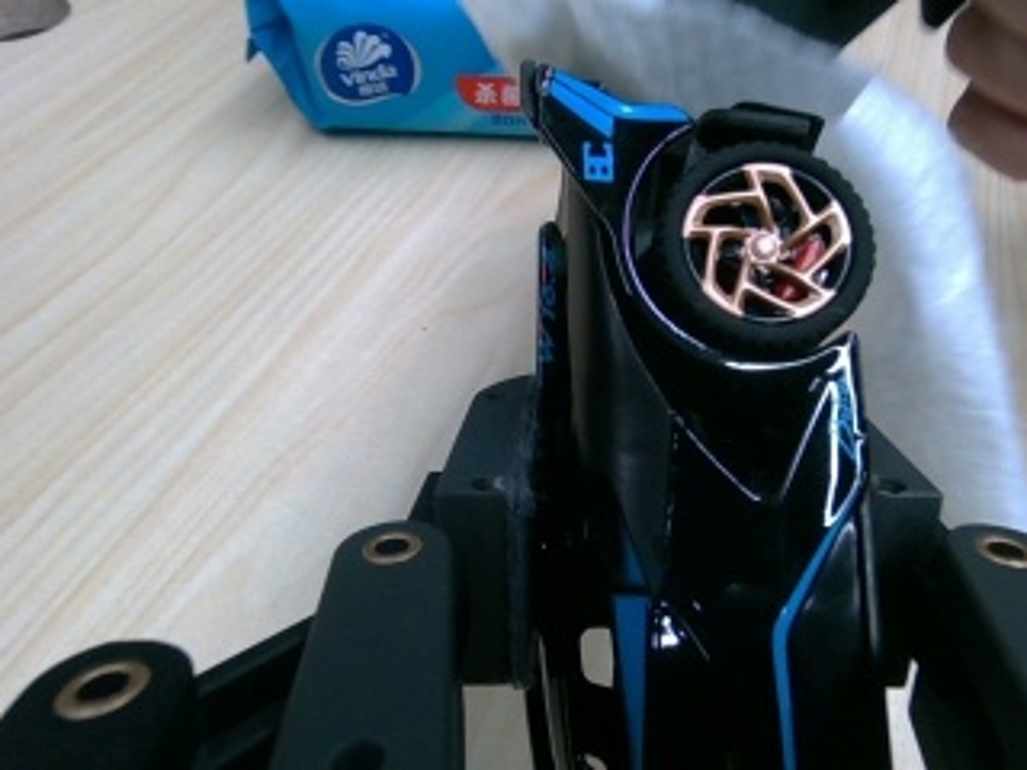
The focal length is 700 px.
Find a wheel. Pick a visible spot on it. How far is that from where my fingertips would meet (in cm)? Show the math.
Where the fingertips would meet: pixel (653, 431), depth ≈ 11.4 cm
Wheel: pixel (762, 258), depth ≈ 7.4 cm
Forward = object depth - fingertip depth = 7.4 - 11.4 = -4.0 cm
Right of the fingertips ≈ 0.8 cm
Down from the fingertips ≈ -2.1 cm
Total distance = √(forward² + right² + down²) = √((-4.0)² + 0.8² + (-2.1)²) = 4.6 cm
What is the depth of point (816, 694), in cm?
7.0
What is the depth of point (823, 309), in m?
0.07
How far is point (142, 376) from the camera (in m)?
0.20
